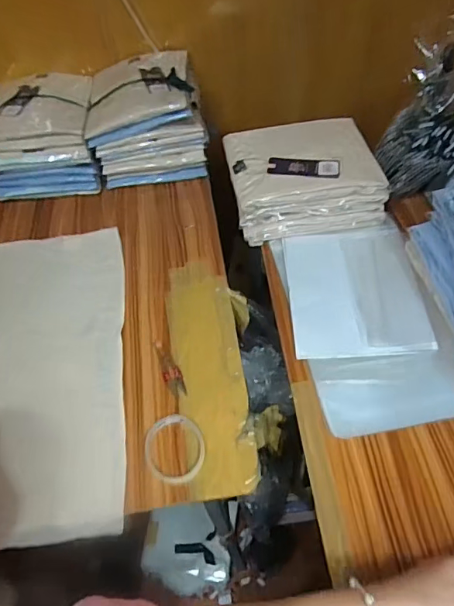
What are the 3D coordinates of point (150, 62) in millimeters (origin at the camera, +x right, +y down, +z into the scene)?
(-163, -513, 983)

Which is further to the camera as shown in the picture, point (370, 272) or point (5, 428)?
point (370, 272)

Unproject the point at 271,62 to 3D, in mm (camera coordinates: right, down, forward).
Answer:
(106, -572, 1096)

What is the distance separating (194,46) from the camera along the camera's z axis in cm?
105.4

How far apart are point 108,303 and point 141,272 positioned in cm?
8.4

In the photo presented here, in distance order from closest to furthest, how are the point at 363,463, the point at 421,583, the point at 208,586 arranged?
the point at 421,583
the point at 363,463
the point at 208,586

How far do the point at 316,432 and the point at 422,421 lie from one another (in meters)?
0.14

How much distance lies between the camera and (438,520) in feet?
1.77

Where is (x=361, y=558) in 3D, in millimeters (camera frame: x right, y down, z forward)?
(152, 289, 522)

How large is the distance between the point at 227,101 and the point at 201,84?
0.07 metres

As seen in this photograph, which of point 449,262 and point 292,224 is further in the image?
point 292,224

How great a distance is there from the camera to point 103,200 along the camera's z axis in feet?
3.18

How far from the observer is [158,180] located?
1.00m

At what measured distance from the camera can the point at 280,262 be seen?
806 millimetres

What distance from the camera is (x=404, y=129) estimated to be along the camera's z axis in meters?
0.82

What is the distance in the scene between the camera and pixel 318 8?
1.02m

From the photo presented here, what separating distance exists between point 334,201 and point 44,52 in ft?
2.51

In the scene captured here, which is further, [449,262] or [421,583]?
[449,262]

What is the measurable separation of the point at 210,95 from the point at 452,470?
961 millimetres

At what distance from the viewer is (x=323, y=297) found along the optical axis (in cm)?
73.5

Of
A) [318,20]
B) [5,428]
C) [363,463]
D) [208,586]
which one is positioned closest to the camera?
[363,463]

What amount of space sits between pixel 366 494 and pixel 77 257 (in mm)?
633

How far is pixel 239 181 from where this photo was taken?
80.6 centimetres
